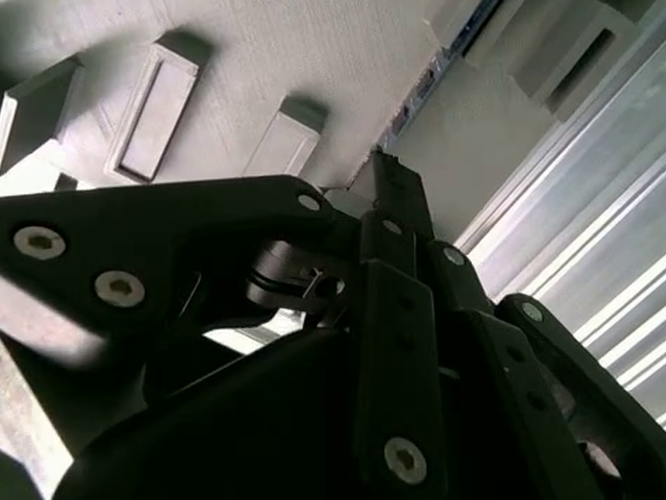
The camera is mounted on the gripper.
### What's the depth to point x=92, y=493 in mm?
56

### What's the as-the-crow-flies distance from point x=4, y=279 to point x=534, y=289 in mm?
227

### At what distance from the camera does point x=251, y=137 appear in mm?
212

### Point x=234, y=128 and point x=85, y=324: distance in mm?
152

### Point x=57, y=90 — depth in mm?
196

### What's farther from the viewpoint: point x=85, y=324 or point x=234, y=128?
point x=234, y=128

